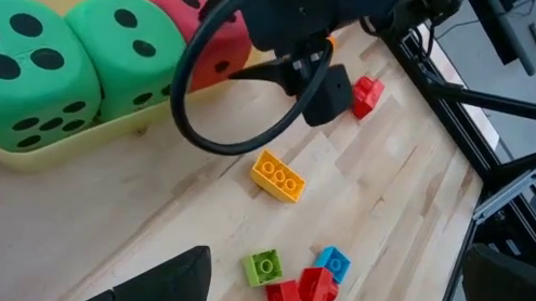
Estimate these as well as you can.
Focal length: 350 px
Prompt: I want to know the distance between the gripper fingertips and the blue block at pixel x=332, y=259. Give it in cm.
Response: ~30.5 centimeters

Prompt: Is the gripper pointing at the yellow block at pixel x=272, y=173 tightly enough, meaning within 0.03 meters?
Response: no

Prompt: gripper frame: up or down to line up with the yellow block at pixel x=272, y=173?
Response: down

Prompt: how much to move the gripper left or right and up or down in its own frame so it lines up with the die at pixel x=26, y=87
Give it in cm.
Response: 18.8 centimeters left, 4.6 centimeters up

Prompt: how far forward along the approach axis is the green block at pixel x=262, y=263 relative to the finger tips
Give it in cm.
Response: ~22.0 centimeters

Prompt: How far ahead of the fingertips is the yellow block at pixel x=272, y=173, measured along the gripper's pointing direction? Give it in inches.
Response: ~11.3 inches

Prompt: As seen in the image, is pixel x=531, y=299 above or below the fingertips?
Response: below

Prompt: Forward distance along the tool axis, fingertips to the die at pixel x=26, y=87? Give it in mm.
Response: ~136 millimeters

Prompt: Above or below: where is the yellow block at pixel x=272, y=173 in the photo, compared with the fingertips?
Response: above

